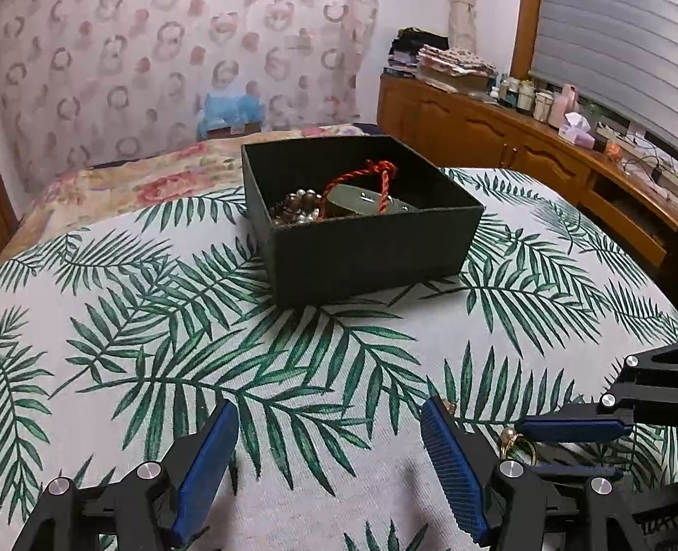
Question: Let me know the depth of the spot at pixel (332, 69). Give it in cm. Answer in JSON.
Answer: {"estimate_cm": 179.3}

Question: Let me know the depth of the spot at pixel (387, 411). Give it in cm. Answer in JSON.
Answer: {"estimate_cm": 14.5}

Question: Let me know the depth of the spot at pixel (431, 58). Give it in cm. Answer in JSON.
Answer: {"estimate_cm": 147.8}

